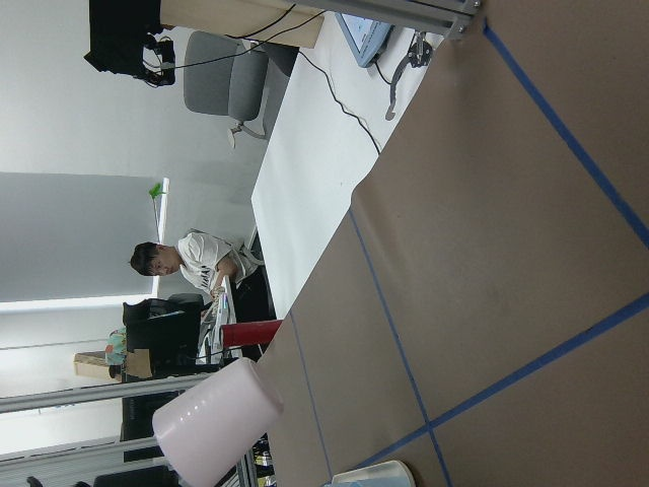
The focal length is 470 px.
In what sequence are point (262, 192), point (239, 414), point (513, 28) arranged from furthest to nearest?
point (262, 192)
point (513, 28)
point (239, 414)

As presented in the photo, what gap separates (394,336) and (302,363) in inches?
16.42

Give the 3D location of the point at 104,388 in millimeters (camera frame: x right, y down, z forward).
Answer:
(-599, 397, 1271)

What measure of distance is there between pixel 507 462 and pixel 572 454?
0.093 meters

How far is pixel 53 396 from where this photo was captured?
4.031 feet

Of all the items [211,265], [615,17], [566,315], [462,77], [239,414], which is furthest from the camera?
[211,265]

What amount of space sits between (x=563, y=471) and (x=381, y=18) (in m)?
0.514

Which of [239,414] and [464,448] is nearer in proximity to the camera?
[239,414]

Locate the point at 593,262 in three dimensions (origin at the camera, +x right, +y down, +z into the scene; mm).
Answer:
(246, 19, 431)

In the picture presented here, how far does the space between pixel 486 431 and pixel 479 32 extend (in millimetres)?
475

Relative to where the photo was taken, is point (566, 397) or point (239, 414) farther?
point (566, 397)

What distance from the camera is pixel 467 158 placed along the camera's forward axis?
1.903ft

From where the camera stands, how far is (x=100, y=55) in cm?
111.6

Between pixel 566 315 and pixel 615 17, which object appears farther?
pixel 566 315

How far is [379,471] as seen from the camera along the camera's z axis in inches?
30.51

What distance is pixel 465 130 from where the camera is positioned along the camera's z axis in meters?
0.581

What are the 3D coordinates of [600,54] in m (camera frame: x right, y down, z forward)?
(0.248, -0.169, 0.421)

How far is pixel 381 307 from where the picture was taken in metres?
0.770

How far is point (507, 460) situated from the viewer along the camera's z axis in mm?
530

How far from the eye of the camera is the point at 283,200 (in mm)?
1504

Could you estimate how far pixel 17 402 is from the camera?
3.943ft

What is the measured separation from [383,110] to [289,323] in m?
0.562

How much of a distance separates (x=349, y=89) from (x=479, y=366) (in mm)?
728
